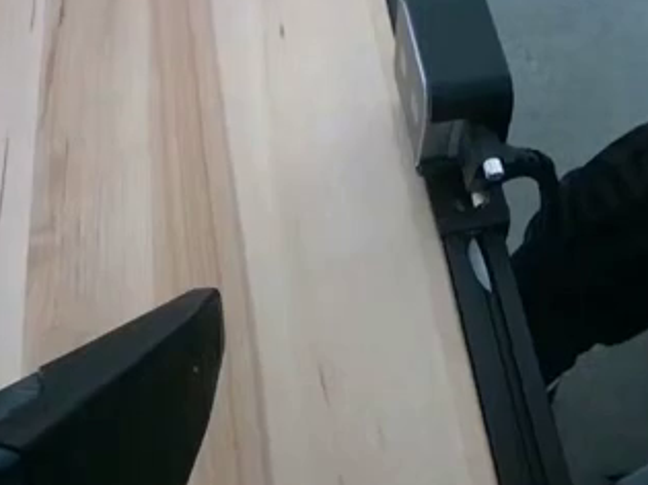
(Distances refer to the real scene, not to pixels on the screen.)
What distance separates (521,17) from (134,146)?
1.107 metres

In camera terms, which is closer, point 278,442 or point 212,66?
point 278,442

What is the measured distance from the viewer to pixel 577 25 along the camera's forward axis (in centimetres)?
117.2

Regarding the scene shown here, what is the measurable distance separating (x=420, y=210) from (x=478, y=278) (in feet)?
0.101

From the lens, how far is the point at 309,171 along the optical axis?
0.239 m

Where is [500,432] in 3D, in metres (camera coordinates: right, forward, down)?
(0.052, 0.194, 0.056)

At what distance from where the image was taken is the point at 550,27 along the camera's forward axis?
3.864ft

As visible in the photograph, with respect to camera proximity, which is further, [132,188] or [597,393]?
[597,393]

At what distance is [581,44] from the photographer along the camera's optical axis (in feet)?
3.791

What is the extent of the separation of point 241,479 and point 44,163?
138 millimetres

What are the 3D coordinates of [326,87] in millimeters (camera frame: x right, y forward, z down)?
(1, 252, -59)

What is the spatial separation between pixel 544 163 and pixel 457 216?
0.035m

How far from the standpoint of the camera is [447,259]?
8.68 inches

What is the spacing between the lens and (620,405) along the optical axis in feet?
2.936

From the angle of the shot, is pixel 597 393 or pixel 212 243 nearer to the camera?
pixel 212 243

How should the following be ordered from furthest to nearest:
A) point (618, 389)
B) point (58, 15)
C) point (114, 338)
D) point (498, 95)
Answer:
point (618, 389)
point (58, 15)
point (498, 95)
point (114, 338)

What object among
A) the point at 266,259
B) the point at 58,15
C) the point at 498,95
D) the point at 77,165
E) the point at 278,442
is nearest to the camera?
the point at 498,95

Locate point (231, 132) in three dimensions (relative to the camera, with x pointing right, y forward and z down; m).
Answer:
(-0.034, 0.250, -0.041)

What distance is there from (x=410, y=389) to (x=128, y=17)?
0.190 metres

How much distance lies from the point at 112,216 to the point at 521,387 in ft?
0.494

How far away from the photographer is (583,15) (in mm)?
1179

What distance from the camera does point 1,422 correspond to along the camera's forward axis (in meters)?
0.068

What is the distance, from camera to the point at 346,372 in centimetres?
21.0
